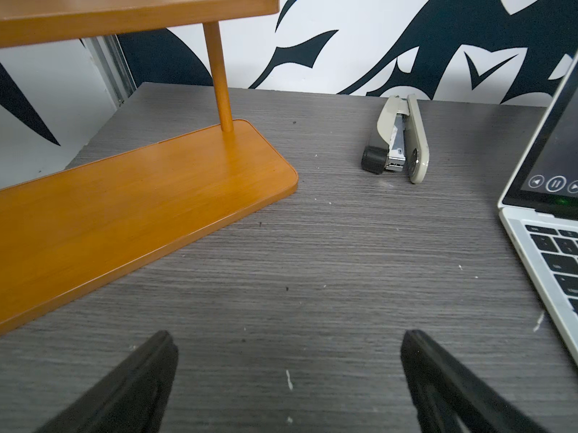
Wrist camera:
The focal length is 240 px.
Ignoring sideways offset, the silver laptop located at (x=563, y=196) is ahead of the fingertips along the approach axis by 138 millimetres.
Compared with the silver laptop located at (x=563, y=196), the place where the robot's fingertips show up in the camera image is lower.
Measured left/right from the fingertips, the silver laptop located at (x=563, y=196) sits 253 millimetres right.
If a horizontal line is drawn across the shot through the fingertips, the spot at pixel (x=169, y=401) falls below it.
